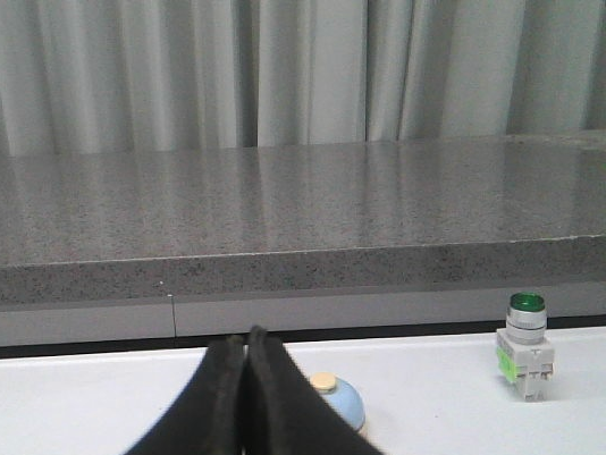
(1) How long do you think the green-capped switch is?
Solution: 8.4 centimetres.
